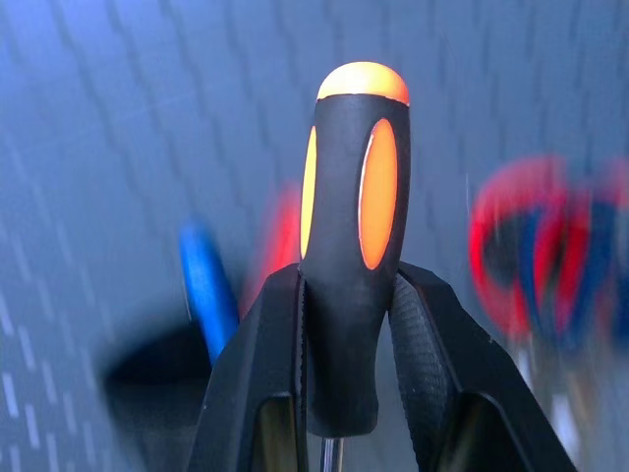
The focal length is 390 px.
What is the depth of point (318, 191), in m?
0.084
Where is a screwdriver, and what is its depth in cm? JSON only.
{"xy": [357, 174], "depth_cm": 8.0}
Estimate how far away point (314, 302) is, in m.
0.085
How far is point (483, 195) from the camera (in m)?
0.249
